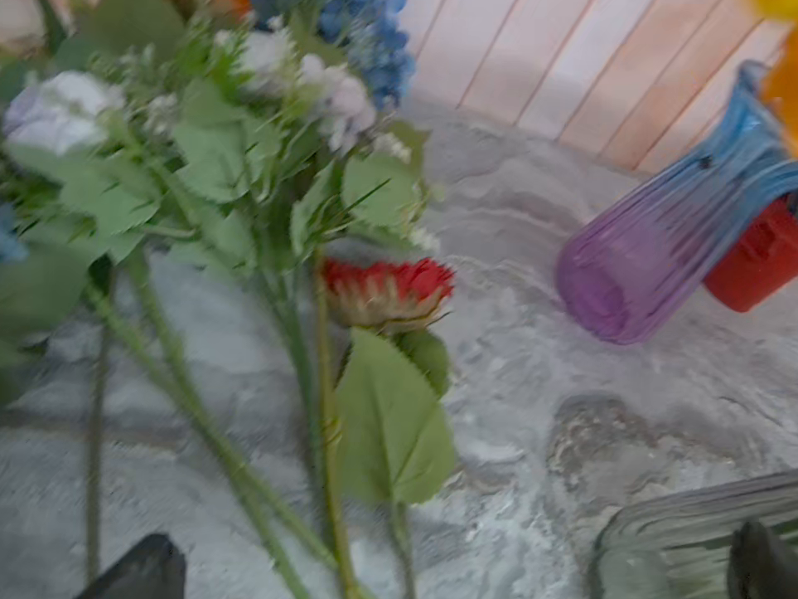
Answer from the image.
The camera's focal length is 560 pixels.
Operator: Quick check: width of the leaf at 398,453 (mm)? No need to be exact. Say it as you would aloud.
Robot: Sixty millimetres
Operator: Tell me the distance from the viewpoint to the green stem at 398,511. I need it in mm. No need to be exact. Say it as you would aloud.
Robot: Three hundred five millimetres
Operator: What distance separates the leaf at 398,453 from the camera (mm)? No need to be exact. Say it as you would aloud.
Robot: Three hundred thirteen millimetres
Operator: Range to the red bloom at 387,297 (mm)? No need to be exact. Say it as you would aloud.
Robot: Three hundred thirty millimetres
